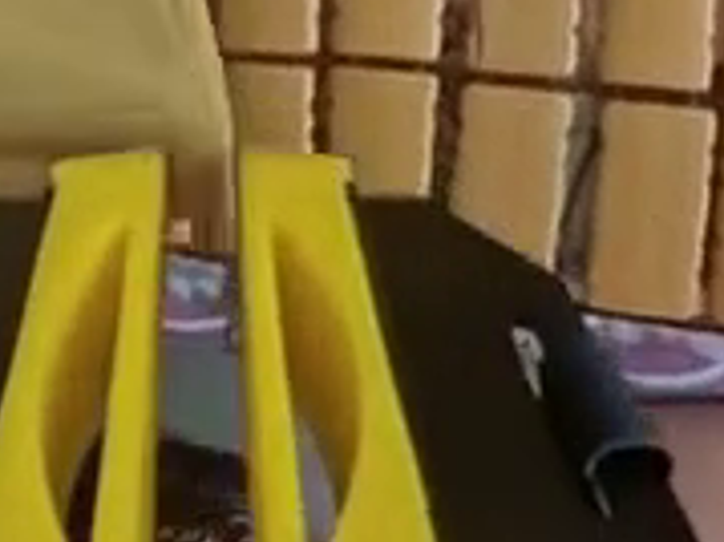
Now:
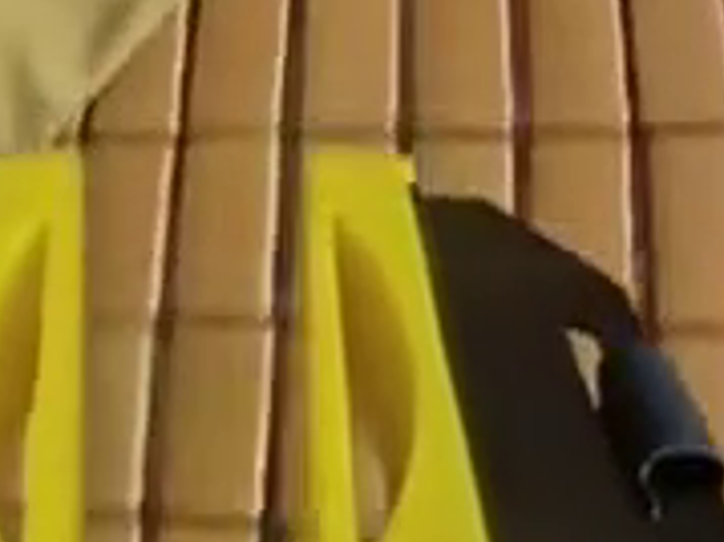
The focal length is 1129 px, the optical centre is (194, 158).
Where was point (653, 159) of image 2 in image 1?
out of view
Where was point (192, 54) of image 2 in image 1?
out of view
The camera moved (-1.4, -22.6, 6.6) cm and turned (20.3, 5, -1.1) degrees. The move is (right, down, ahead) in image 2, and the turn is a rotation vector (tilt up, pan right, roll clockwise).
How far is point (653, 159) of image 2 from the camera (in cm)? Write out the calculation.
Same point in image 1: out of view, so can't triangulate
Estimated depth ≈ 20.2 cm
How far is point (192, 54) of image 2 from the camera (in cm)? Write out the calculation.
Same point in image 1: out of view, so can't triangulate
Estimated depth ≈ 23.7 cm
